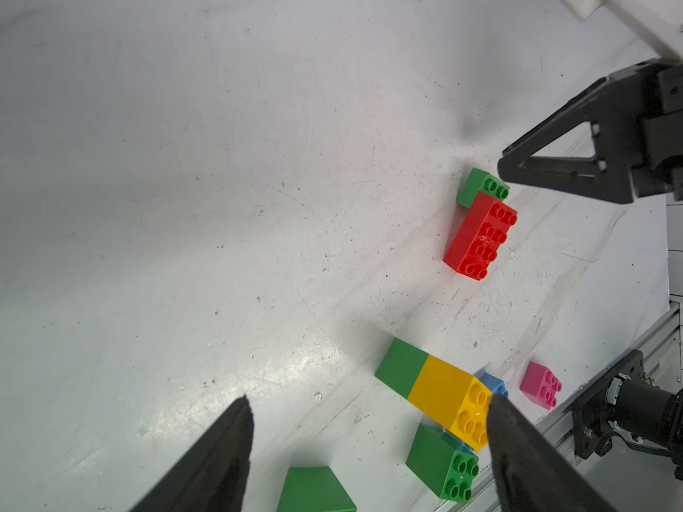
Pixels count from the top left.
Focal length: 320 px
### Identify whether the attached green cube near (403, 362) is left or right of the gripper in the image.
Going by the photo, right.

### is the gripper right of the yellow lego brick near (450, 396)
No

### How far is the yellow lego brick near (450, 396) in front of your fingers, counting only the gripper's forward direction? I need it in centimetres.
6.6 cm.

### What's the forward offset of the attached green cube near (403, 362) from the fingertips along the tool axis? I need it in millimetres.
103 mm along the approach axis.

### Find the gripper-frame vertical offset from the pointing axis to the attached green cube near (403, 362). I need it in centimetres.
You'd move 9.6 cm down.

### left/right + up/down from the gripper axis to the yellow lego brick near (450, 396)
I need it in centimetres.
The gripper should go 5.6 cm right and 8.1 cm down.

